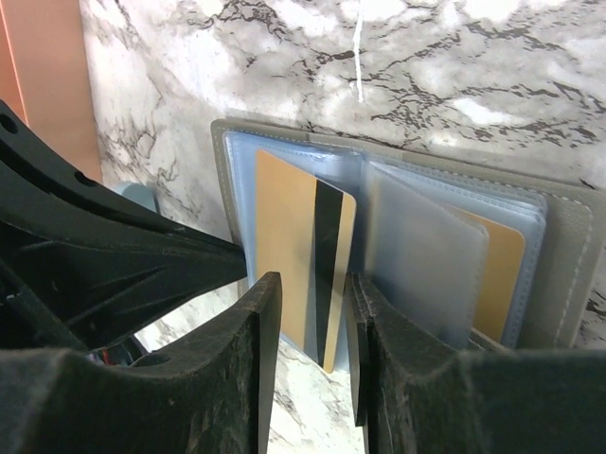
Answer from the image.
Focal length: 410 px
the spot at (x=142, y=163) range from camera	27.8 centimeters.
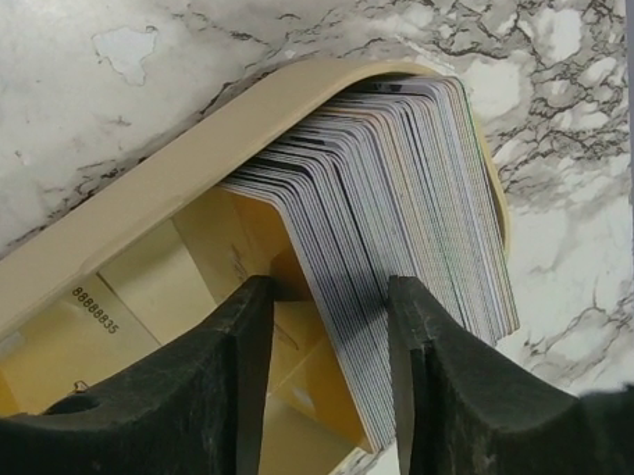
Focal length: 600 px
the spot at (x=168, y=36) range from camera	16.4 centimeters.
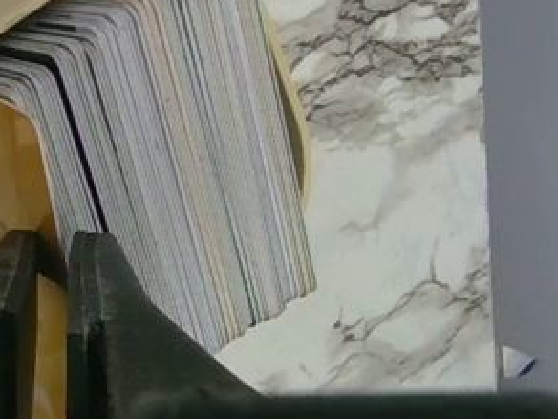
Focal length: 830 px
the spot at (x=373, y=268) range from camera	32.6 centimeters.
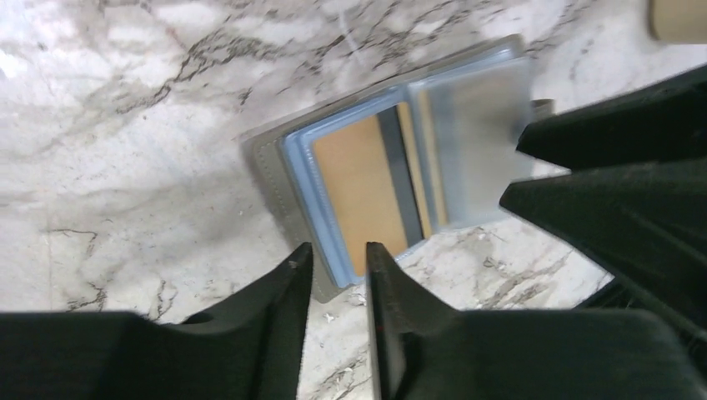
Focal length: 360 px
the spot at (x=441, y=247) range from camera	24.9 centimeters.
